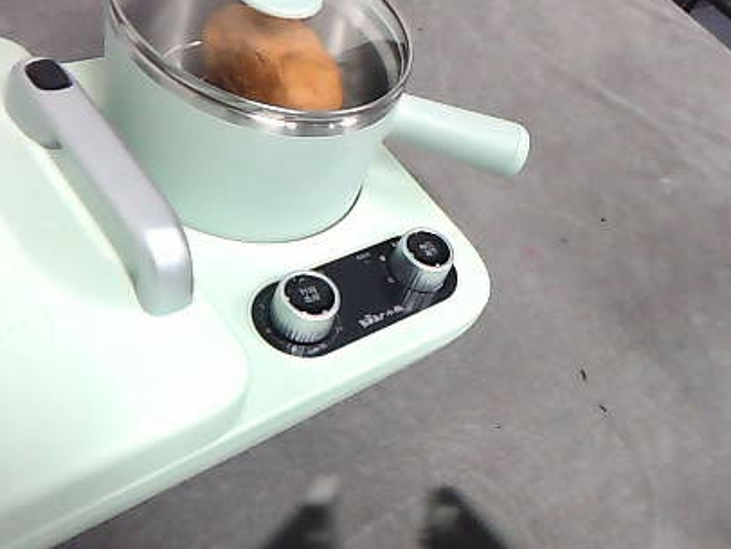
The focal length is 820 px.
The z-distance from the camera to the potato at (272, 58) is 425 mm.
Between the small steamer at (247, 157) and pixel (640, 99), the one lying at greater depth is pixel (640, 99).
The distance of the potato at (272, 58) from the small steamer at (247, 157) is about 61 mm.
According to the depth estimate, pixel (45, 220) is 375 mm from the camera.
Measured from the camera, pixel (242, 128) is 385 mm away.
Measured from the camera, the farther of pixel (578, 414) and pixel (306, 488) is pixel (578, 414).
